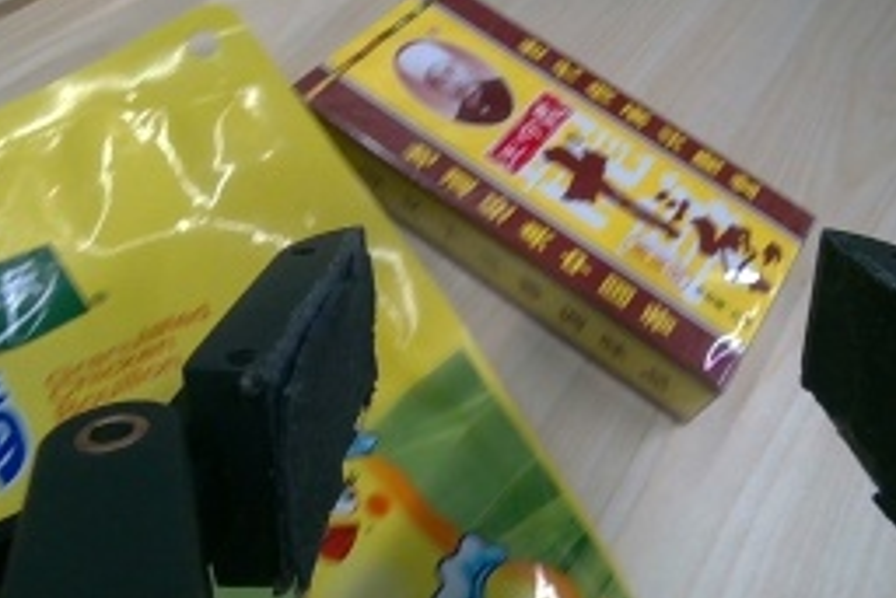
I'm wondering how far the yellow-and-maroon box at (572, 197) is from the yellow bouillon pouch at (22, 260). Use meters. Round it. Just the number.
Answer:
0.12
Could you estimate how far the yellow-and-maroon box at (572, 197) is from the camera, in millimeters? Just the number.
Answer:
176
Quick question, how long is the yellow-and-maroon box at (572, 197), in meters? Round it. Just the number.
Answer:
0.12
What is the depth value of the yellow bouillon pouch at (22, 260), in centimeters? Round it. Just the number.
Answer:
15
